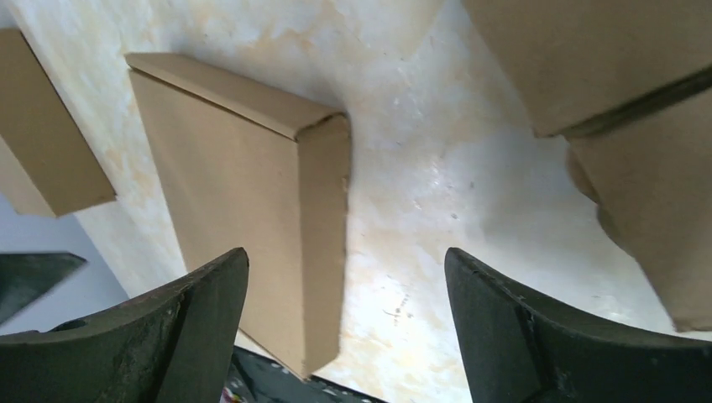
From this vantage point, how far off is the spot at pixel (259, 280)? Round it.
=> 23cm
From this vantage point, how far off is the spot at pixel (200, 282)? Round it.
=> 10cm
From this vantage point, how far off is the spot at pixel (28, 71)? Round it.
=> 36cm
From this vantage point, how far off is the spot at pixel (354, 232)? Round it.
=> 21cm
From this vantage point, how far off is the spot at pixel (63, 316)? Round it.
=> 63cm
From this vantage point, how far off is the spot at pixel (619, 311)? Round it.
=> 14cm
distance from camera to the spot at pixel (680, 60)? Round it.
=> 7cm
